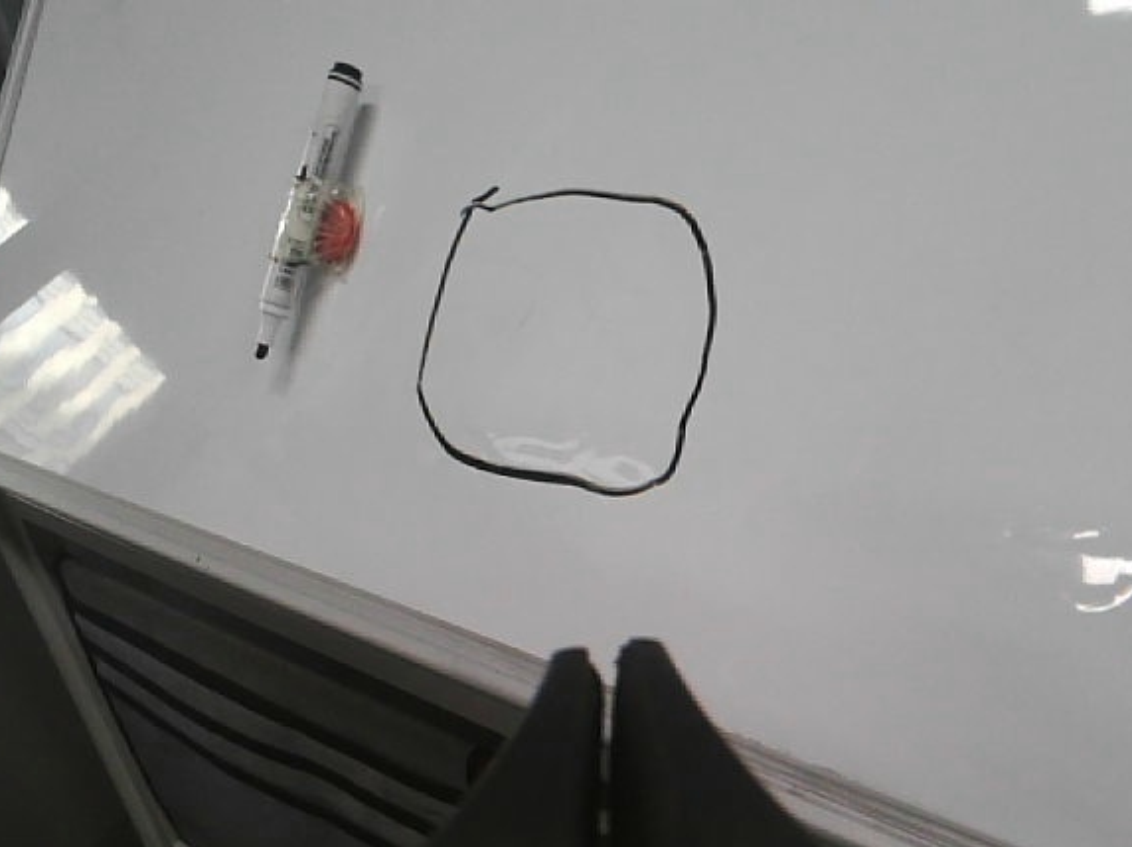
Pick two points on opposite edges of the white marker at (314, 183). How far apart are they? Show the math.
Real span ≈ 14.0 cm
Opposite edges: (258, 358), (352, 65)
Apparent span = √((352 − 258)² + (358 − 65)²) = 308 px
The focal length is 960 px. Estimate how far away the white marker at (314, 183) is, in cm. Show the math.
Distance from the camera = focal length × real span ÷ apparent span = 960 × 14.0 ÷ 308 = 43.6 cm
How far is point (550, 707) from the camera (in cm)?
9.6
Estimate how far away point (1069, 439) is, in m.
0.29
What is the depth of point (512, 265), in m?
0.40
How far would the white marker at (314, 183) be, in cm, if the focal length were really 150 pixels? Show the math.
Distance from the camera = focal length × real span ÷ apparent span = 150 × 14.0 ÷ 308 = 6.8 cm
